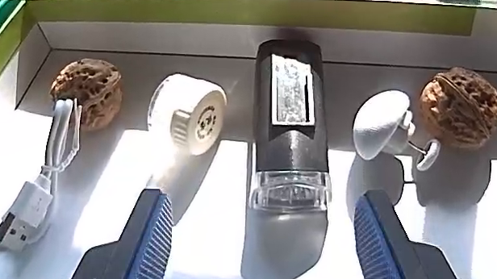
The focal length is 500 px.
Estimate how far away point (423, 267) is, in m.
0.085
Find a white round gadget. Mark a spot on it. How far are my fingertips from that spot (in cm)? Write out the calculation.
Where the fingertips would meet: at (261, 214), depth: about 12.9 cm
White round gadget: at (188, 109), depth: about 17.2 cm
Ahead = object depth - fingertip depth = 17.2 - 12.9 = 4.3 cm
Right of the fingertips: about -2.5 cm
Down from the fingertips: about -2.5 cm
Distance = sqrt(ahead^2 + right^2 + down^2) = sqrt(4.3^2 + (-2.5)^2 + (-2.5)^2) = 5.6 cm
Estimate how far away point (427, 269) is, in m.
0.084
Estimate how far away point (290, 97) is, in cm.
17.5
